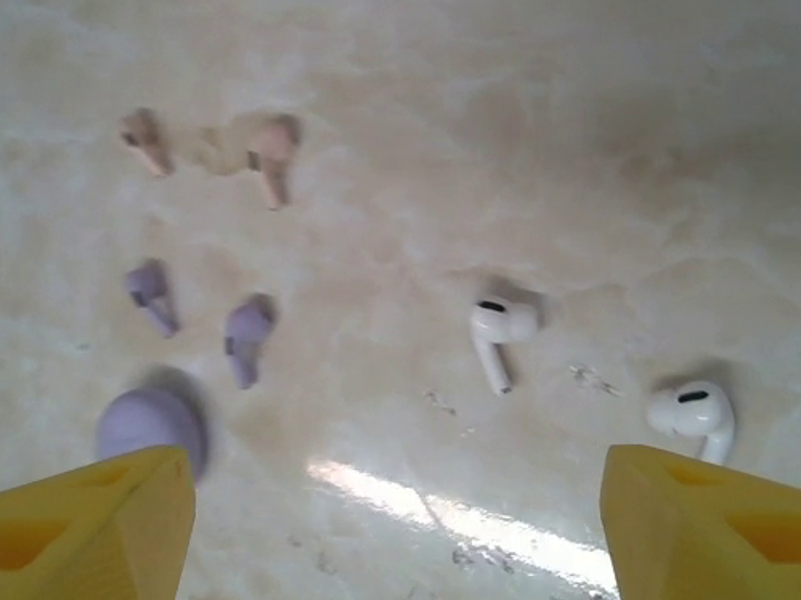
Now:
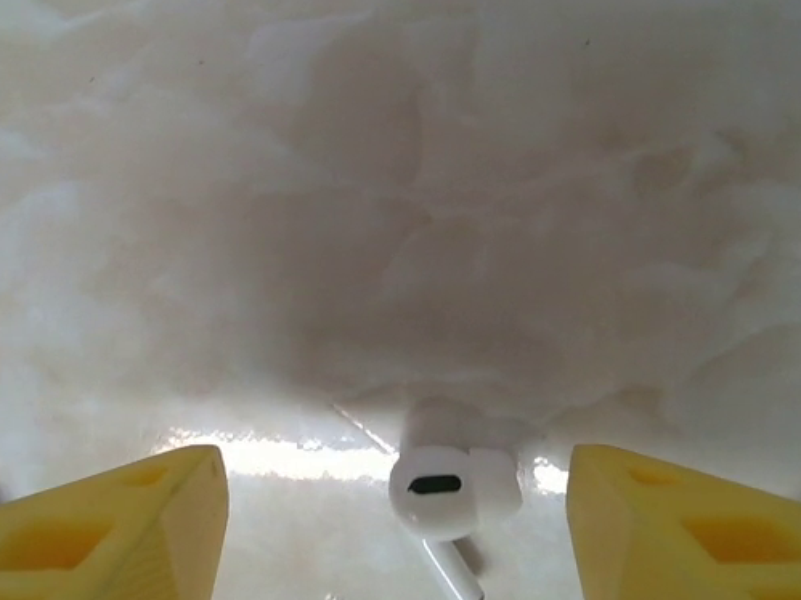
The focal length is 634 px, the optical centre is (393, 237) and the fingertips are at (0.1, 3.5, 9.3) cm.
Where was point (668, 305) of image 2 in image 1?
[633, 239]
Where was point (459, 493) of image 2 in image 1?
[503, 314]
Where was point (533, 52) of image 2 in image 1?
[579, 101]
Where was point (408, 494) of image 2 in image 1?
[475, 307]
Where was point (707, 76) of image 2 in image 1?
[664, 121]
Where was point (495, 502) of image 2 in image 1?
[523, 327]
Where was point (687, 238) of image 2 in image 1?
[646, 204]
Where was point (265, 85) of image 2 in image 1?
[447, 106]
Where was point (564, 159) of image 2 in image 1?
[588, 157]
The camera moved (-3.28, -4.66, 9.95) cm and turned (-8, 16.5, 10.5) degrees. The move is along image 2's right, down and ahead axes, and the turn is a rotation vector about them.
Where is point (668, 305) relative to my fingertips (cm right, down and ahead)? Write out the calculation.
Same point in image 1: (633, 239)
Lens distortion: small
Corrected for the turn = (633, 239) rotated by (8, -16.5, -10.5) degrees = (431, 127)
Parallax in x = 431 − 668 = -237 px
Pixels from centre = 431 − 393 = 38 px
Depth = (focal length × move right − pixels from centre × move ahead) ÷ parallax = (634 × (-3.28) − 38 × 9.95) ÷ (-237) = (-2079.52 − 378.1) ÷ (-237) = -2457.62 ÷ (-237) = 10.4 cm
Right of the camera = (x − centre x) × depth ÷ focal length = (668 − 393) × 10.4 ÷ 634 = 4.5 cm
Down from the camera = (y − centre y) × depth ÷ focal length = (305 − 237) × 10.4 ÷ 634 = 1.1 cm
From the fingertips = (right, down, depth) − fingertips = (4.5, 1.1, 10.4) − (0.1, 3.5, 9.3) = (4.4, -2.4, 1.1) cm
Between the fingers? no
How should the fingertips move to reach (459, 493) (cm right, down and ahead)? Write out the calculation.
Same point in image 1: (503, 314)
Lens distortion: small
Corrected for the turn = (503, 314) rotated by (8, -16.5, -10.5) degrees = (324, 220)
Parallax in y = 220 − 493 = -273 px
Pixels from centre = 220 − 237 = -17 px
Depth = (focal length × move down − pixels from centre × move ahead) ÷ parallax = (634 × (-4.66) − (-17) × 9.95) ÷ (-273) = (-2954.44 − (-169.15)) ÷ (-273) = -2785.29 ÷ (-273) = 10.2 cm
Right of the camera = (x − centre x) × depth ÷ focal length = (459 − 393) × 10.2 ÷ 634 = 1.1 cm
Down from the camera = (y − centre y) × depth ÷ focal length = (493 − 237) × 10.2 ÷ 634 = 4.1 cm
From the fingertips = (right, down, depth) − fingertips = (1.1, 4.1, 10.2) − (0.1, 3.5, 9.3) = (1.0, 0.6, 0.9) cm
Between the fingers? maybe
